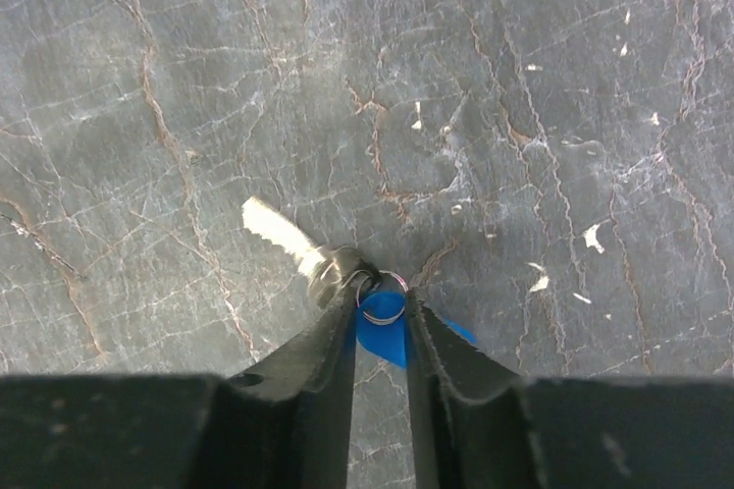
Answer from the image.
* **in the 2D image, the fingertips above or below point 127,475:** above
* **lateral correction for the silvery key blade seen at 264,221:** left
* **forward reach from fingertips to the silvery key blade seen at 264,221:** 1.9 cm
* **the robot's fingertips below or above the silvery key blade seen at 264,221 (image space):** below
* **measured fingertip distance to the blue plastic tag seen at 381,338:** 1.5 cm
